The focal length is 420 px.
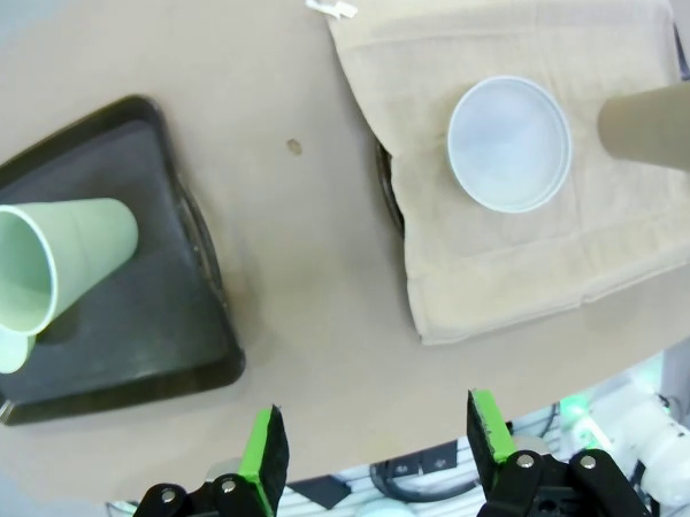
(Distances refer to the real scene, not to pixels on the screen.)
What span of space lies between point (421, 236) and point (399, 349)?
0.14m

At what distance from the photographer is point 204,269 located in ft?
1.23

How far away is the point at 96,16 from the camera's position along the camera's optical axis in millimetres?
300

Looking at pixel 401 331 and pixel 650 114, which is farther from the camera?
pixel 401 331

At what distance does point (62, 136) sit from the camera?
12.44 inches

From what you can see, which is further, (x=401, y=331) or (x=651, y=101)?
(x=401, y=331)

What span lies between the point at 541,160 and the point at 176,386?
0.41 meters

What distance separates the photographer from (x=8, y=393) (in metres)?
0.36

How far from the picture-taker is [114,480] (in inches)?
16.37

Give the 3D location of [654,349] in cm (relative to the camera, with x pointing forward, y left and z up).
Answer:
(42.7, -40.3, -11.6)

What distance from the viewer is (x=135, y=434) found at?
40.6 cm

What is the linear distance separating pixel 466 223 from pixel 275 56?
0.23m

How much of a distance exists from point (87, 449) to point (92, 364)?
5.12 inches

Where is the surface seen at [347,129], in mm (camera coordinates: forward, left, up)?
(373, -3, 119)

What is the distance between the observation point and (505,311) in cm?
37.7

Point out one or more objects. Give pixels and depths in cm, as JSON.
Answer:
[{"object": "dark tray", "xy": [119, 361], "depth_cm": 37.9}, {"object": "mat", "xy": [531, 234], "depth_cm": 37.1}]

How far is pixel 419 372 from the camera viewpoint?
45.1 centimetres
